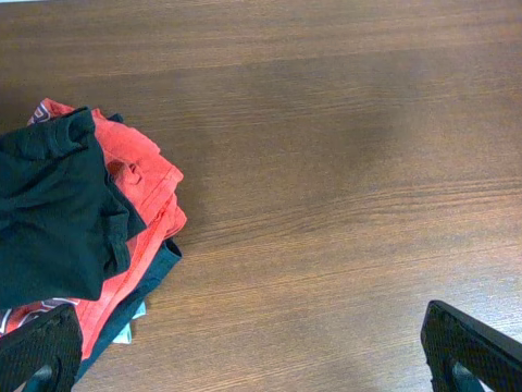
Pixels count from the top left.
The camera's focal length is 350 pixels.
From the wrist camera view, how far is the red shirt located at column 140, row 179 from the fingertips? Roughly is fine.
12 inches
how far till the fingertips are even with the clothes located at column 34, row 218
Roughly is fine.
8 inches
How far do I need to slide sideways to line up with the clothes located at column 34, row 218? Roughly is fine.
8 inches to the left
